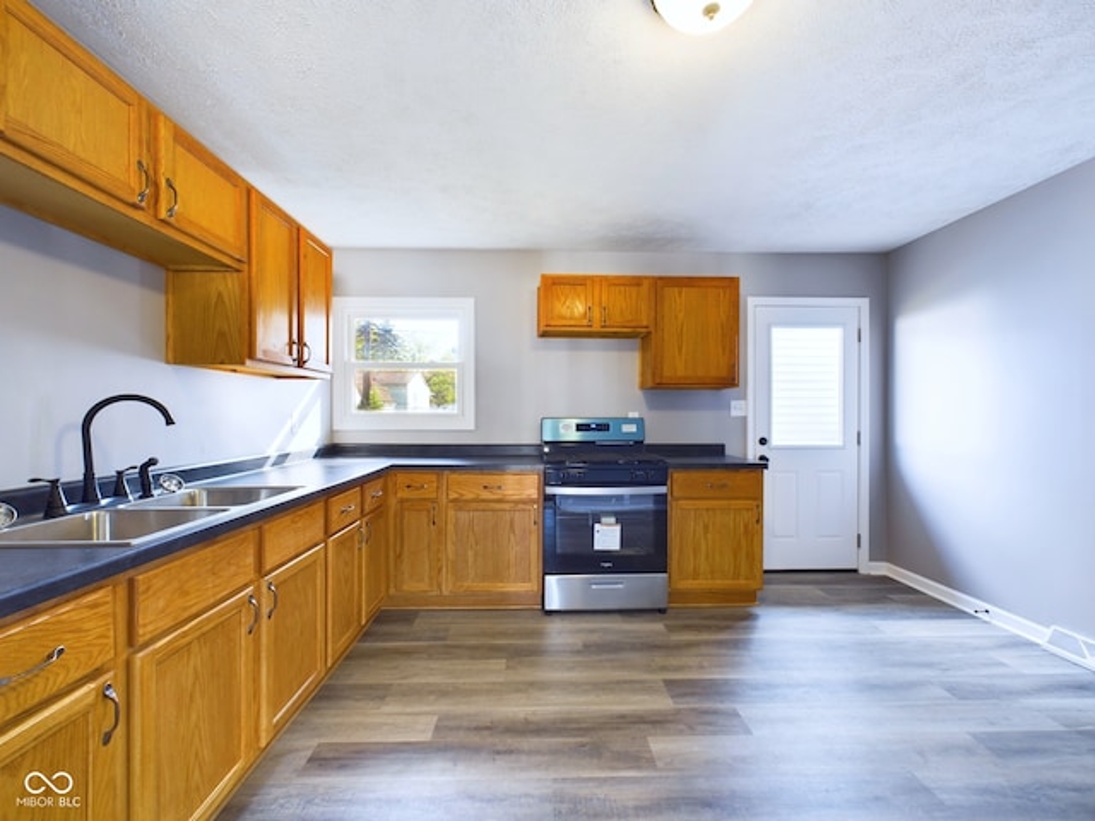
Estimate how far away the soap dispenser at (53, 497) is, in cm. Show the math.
Endpoints: (43, 477), (56, 518)
Actual size ~ 13.3 cm
Size in the image = sqrt((56 - 43)**2 + (518 - 477)**2) = 43 px
Focal length ~ 490 px
Distance = focal length * actual size / size in the image = 490 * 13.3 / 43 = 151.6 cm
